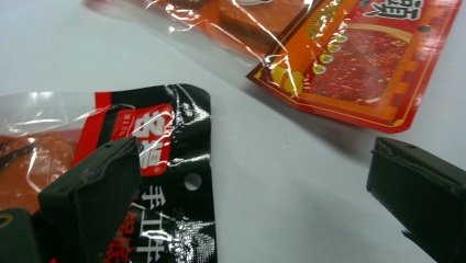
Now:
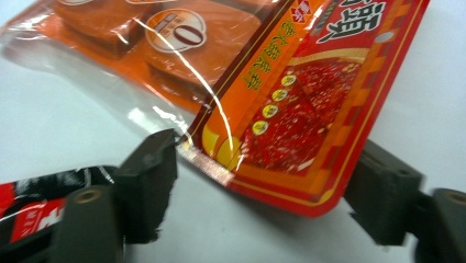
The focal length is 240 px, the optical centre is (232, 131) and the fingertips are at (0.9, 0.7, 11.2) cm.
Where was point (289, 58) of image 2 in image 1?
[340, 21]
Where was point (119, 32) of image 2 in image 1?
out of view
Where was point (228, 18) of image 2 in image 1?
out of view
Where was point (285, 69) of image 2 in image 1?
[336, 29]
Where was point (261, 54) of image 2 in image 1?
[318, 14]
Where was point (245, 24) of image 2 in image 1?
out of view
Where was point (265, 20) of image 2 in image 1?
out of view
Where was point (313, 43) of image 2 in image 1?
[360, 14]
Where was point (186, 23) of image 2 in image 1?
out of view
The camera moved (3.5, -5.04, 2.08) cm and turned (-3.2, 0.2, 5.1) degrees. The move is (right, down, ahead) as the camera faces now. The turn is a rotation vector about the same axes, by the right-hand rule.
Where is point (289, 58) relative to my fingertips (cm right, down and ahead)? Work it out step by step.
Match in image 1: (340, 21)
Lens distortion: small
Without the rotation = (340, 21) rotated by (3.2, -0.2, -5.1) degrees = (331, -5)
Disparity in y = -5 - 58 = -63 px
Pixels from centre = -5 - 131 = -136 px
Depth = (focal length · move down - pixels from centre · move ahead) / disparity = (240 · (-5.04) - (-136) · 2.08) / (-63) = (-1209.6 - (-282.88)) / (-63) = -926.72 / (-63) = 14.7 cm
Right of the camera = (x - centre x) · depth / focal length = (289 - 232) · 14.7 / 240 = 3.5 cm
Down from the camera = (y - centre y) · depth / focal length = (58 - 131) · 14.7 / 240 = -4.5 cm
From the fingertips = (right, down, depth) - fingertips = (3.5, -4.5, 14.7) - (0.9, 0.7, 11.2) = (2.6, -5.2, 3.5) cm
Between the fingers? no
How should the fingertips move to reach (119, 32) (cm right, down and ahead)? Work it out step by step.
Match in image 1: out of view, so can't triangulate
Estimated depth ≈ 15.4 cm
Right of the camera = (x - centre x) · depth / focal length = (119 - 232) · 15.4 / 240 = -7.3 cm
Down from the camera = (y - centre y) · depth / focal length = (32 - 131) · 15.4 / 240 = -6.4 cm
From the fingertips = (right, down, depth) - fingertips = (-7.3, -6.4, 15.4) - (0.9, 0.7, 11.2) = (-8.2, -7.1, 4.2) cm
Between the fingers? no
